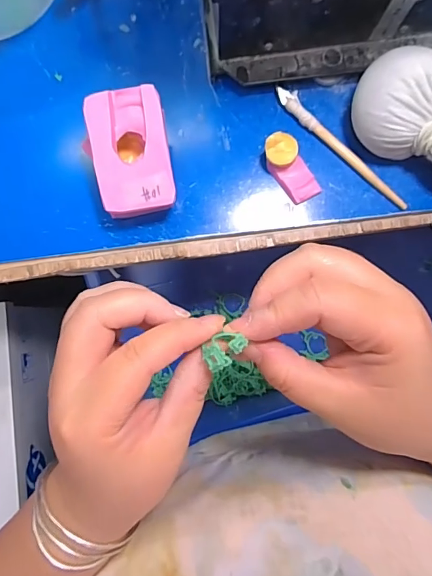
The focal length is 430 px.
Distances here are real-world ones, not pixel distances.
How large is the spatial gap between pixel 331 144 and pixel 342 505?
218mm

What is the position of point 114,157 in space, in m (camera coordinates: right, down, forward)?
(-0.062, -0.080, 0.258)

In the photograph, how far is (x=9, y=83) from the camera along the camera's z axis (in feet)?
0.98

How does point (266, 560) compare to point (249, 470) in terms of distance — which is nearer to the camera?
point (266, 560)

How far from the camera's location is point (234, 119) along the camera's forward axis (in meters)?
0.30

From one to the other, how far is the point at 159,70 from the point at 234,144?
0.251 feet

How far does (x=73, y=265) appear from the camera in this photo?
29.2cm

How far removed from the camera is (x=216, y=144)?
295 mm

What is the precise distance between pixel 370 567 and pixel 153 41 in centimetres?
33.9

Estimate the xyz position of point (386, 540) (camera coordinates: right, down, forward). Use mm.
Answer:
(80, 119, 211)

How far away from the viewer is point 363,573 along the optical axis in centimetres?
20.4

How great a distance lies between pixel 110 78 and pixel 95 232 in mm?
111

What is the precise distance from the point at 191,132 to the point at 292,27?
0.289 ft

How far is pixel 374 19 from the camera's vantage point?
26.2 cm

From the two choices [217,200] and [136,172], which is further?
[217,200]

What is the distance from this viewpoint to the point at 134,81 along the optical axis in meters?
0.30

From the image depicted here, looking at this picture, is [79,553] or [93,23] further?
[93,23]

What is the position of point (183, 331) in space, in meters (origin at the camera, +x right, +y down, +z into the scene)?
(-0.014, 0.018, 0.187)

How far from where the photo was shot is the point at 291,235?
0.29m

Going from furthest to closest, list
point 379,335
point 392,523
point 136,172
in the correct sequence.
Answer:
point 136,172
point 392,523
point 379,335

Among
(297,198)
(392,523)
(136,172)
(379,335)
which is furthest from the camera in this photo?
(297,198)

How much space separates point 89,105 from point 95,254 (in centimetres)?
9.6

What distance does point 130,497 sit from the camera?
0.20 metres
